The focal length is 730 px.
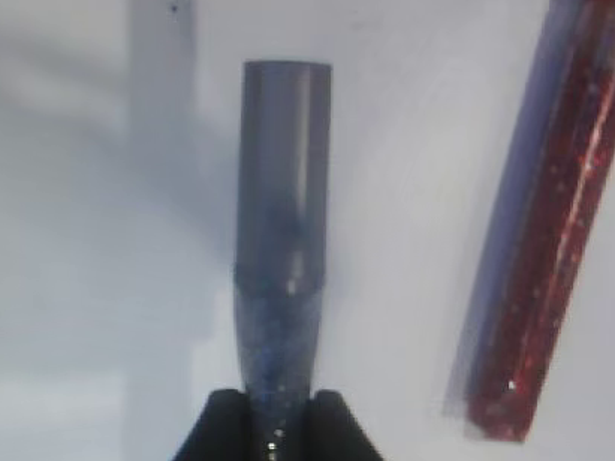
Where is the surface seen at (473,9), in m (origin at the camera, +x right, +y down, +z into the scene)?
(0.032, -0.042, 0.146)

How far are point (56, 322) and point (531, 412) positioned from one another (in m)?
0.105

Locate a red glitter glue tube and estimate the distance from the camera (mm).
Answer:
(569, 201), 150 mm

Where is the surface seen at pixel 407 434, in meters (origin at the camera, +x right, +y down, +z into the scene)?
(0.023, 0.048, 0.174)

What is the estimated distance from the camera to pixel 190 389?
0.529 feet

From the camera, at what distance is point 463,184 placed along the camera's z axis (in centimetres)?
15.7

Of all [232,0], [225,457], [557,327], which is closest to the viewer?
[225,457]

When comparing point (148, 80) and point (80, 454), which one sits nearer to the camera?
point (148, 80)

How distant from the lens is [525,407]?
165mm

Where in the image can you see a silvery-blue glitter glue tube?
(285,184)

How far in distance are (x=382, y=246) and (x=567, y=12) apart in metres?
0.058

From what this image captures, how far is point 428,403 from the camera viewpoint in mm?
172

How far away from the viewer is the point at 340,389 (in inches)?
6.59

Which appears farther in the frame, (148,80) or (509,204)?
(509,204)

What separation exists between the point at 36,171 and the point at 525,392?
0.370 feet

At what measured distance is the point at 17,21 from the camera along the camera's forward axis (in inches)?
5.23

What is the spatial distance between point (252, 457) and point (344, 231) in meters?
0.062

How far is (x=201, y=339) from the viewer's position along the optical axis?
0.158 m

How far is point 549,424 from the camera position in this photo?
0.588 feet
